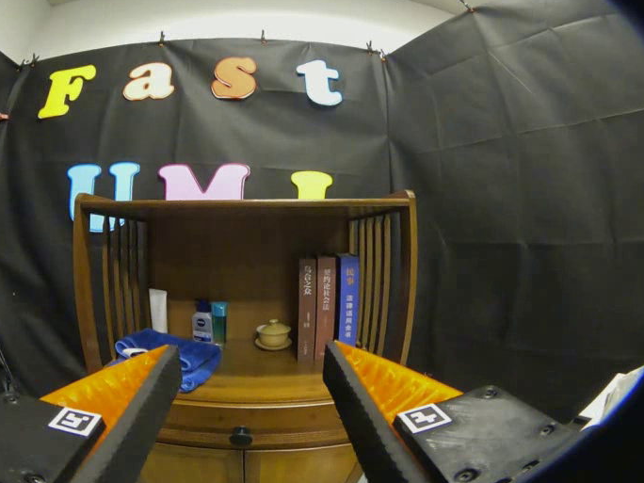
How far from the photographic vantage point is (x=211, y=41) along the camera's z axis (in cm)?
117.5

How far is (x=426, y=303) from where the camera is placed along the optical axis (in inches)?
44.32

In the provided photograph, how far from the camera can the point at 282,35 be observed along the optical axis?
4.313 ft

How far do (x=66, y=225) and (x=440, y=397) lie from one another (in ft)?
4.30

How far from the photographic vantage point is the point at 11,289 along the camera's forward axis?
0.81m

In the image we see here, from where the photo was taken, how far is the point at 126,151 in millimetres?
996

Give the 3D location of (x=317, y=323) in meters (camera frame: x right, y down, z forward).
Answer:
(-0.003, 0.200, 0.641)

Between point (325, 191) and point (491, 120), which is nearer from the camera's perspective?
point (491, 120)

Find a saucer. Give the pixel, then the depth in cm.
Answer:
(274,346), 69.0 cm

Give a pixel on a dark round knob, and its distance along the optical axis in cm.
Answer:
(239, 436), 40.7 cm

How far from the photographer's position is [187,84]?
3.622 feet

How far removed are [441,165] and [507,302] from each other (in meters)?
0.63

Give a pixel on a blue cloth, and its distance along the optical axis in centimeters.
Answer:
[197, 361], 49.7 centimeters

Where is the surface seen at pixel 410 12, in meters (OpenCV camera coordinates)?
(0.744, -1.734, 1.483)

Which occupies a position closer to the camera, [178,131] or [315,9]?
[178,131]

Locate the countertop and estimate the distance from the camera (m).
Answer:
(260, 380), 0.535 m

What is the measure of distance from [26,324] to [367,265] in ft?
4.61

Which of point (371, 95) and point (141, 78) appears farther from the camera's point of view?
point (371, 95)

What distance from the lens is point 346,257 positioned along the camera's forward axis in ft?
2.09

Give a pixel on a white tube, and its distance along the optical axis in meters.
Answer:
[158,309], 0.650 meters

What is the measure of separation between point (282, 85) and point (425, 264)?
1.07 meters

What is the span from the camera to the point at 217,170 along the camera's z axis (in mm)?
1098
